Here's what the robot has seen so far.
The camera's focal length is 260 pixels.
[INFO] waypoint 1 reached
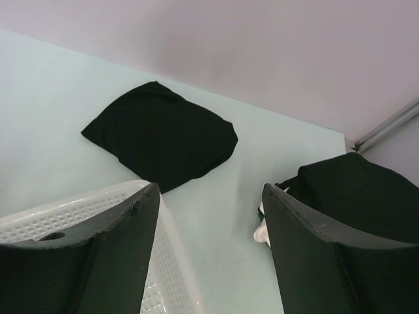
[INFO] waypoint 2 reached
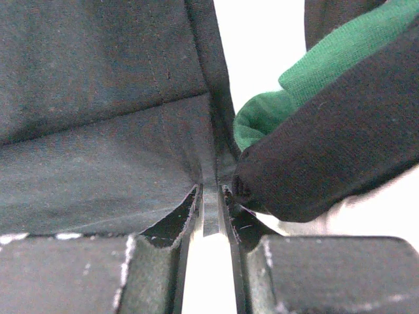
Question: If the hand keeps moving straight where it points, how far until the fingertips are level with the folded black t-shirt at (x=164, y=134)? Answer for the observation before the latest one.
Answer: approximately 28.0 cm

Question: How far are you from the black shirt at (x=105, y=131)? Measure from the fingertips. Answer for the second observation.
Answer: approximately 6.4 cm

